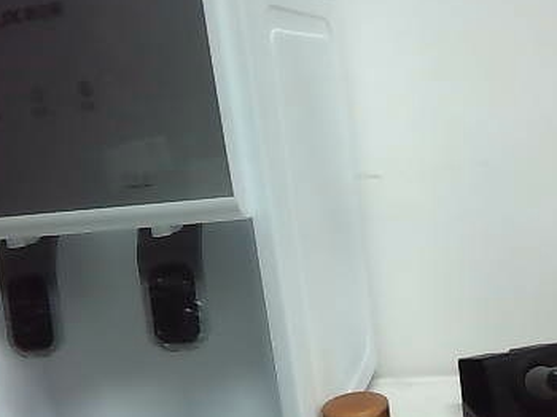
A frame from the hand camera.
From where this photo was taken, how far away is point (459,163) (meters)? Around 0.635m.
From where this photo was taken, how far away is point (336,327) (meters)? Around 0.540m.
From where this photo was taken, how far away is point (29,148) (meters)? Around 0.450m.
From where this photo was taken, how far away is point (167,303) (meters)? Around 0.457m.
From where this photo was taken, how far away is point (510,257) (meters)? Around 0.639m.
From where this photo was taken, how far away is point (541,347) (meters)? Around 0.512m.
